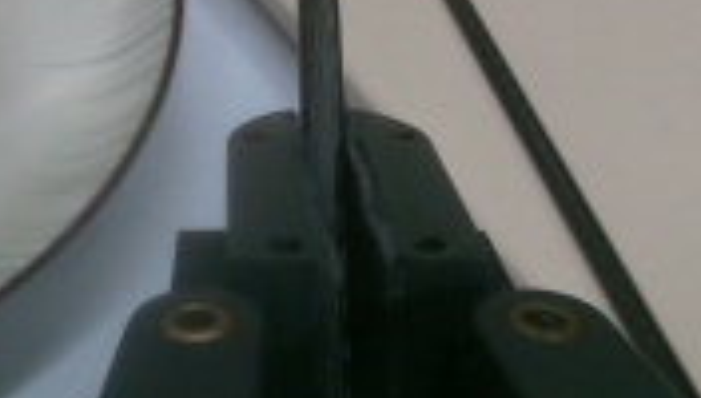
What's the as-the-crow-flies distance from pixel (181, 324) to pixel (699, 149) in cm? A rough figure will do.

21 cm

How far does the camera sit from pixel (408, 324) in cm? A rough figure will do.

7 cm

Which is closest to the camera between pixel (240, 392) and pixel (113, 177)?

Pixel (240, 392)

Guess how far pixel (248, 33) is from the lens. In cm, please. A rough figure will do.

21 cm

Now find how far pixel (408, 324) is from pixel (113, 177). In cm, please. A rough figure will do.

8 cm

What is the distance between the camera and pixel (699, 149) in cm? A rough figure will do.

25 cm

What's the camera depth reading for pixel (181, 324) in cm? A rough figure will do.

7 cm

